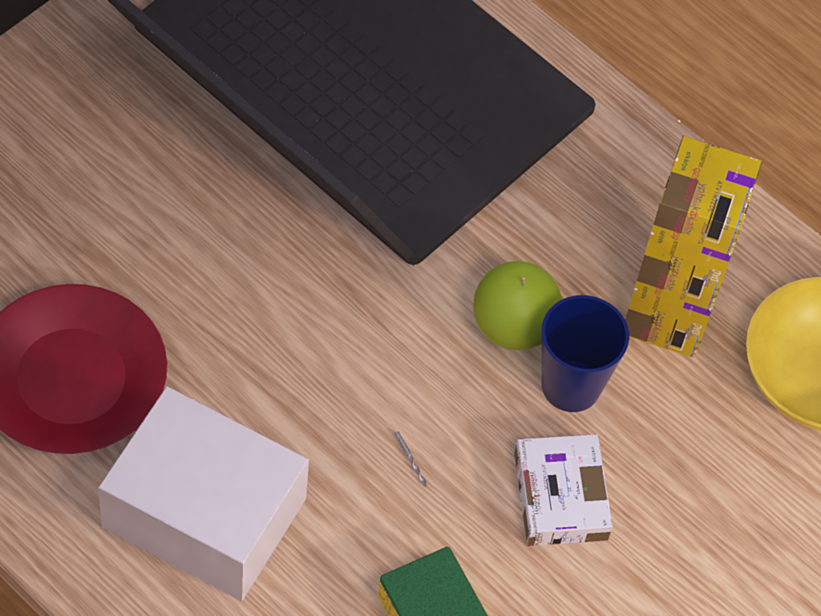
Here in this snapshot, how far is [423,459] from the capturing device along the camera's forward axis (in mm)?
2035

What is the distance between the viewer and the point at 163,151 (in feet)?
7.12

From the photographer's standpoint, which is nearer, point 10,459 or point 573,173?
point 10,459

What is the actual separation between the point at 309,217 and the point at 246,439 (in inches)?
10.71

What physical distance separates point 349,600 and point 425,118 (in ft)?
1.53

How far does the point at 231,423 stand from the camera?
1955mm

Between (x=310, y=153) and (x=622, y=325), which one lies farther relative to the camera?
(x=310, y=153)

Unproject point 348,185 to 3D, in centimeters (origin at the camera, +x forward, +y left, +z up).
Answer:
(215.0, 5.5, 10.7)

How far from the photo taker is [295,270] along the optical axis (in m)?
2.12

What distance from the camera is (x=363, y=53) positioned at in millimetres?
2221

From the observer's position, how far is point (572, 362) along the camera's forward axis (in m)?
2.09

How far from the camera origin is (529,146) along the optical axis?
218.4 centimetres

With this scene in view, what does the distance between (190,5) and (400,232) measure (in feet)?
1.00

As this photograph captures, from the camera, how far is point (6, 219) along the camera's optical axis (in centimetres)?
212.3

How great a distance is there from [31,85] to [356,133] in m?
0.29

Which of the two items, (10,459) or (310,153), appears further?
(310,153)

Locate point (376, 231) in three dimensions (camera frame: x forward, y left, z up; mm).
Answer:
(2050, 29, 64)

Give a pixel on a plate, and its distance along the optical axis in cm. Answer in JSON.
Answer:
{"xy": [77, 368], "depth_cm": 205.1}
